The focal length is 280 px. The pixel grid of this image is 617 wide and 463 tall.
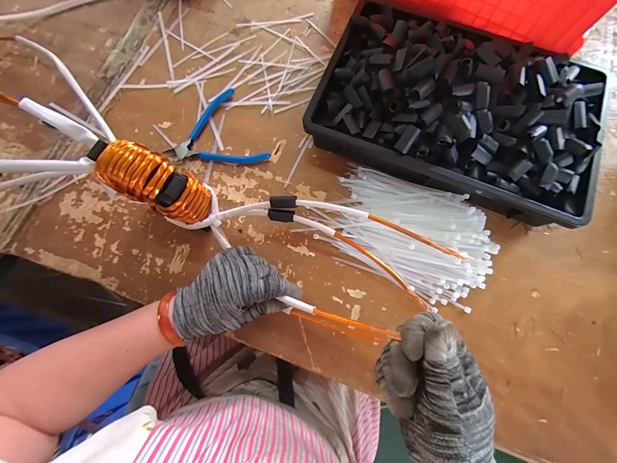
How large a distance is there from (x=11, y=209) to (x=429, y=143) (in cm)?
57.1

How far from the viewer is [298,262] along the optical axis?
38.0cm

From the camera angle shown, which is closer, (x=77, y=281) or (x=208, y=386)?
(x=208, y=386)

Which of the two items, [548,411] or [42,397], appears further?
[548,411]

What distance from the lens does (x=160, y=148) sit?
0.417m

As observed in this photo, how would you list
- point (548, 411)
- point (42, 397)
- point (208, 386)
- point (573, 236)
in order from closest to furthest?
point (42, 397) → point (548, 411) → point (573, 236) → point (208, 386)

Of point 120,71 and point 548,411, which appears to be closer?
point 548,411

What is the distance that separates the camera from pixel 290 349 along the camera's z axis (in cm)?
35.2

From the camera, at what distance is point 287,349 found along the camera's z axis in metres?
0.352

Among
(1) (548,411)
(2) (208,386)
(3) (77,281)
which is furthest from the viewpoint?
(3) (77,281)

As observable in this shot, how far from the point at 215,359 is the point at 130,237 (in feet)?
0.812

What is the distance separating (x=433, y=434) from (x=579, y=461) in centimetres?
29.9

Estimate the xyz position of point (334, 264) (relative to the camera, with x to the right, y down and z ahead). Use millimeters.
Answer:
(36, 46, 379)

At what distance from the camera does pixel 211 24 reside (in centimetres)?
47.7

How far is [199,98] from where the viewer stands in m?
0.440

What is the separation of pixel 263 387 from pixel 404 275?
0.964 feet

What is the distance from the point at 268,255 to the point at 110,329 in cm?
19.3

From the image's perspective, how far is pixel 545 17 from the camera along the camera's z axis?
14.87 inches

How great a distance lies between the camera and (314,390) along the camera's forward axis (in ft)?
1.521

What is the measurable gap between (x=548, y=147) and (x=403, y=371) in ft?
1.075

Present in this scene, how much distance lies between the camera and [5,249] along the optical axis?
0.376 meters

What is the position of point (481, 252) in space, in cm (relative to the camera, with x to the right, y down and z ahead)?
(22.4, 2.7, 35.7)

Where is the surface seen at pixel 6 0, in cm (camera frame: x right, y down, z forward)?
(-54.7, -41.8, 50.0)
